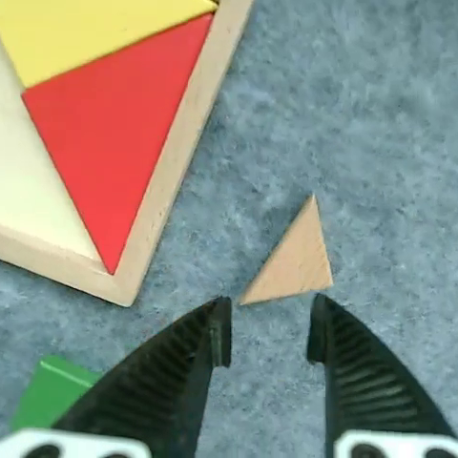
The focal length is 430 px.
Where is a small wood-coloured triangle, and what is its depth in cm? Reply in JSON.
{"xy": [296, 262], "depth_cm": 15.3}
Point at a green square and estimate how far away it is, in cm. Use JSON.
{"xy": [50, 405], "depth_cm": 16.5}
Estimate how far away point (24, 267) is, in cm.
15.4
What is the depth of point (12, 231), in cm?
15.6
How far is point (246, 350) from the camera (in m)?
0.170
